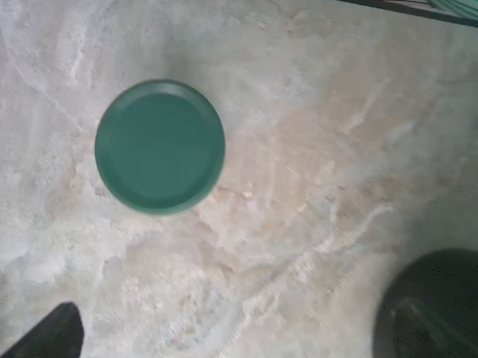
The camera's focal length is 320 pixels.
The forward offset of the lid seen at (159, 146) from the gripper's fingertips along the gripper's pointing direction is 113 mm.
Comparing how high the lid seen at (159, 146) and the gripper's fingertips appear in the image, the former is higher.
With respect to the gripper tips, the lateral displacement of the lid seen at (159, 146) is 49 mm to the left.
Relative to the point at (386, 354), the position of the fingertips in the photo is higher.
